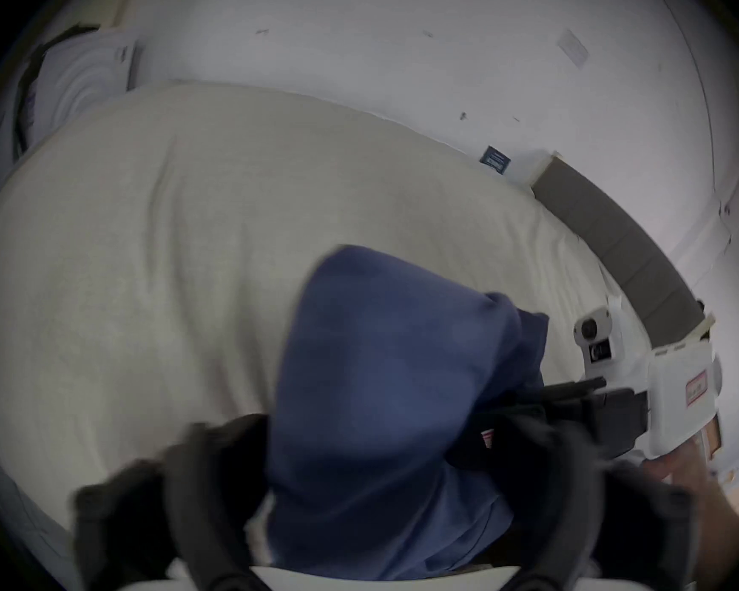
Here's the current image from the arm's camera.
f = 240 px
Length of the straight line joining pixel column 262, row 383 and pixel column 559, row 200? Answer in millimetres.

roughly 1415mm

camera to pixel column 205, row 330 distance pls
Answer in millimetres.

roughly 114mm

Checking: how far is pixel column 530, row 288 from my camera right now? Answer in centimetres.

roughly 29.8cm

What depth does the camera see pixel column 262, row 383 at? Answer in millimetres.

roughly 113mm

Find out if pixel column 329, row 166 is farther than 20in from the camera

no

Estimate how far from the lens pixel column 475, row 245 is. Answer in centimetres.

roughly 29.7cm

